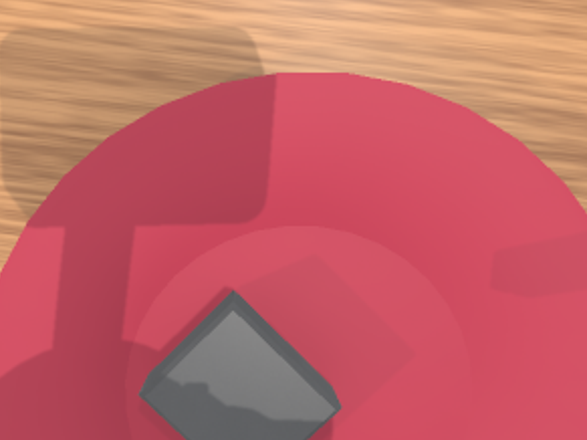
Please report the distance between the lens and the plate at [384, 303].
~0.165 meters
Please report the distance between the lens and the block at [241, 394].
~0.143 meters
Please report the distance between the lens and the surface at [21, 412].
~0.147 meters
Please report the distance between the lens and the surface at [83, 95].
~0.158 meters
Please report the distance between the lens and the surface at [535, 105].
~0.170 meters
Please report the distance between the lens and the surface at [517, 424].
~0.165 meters
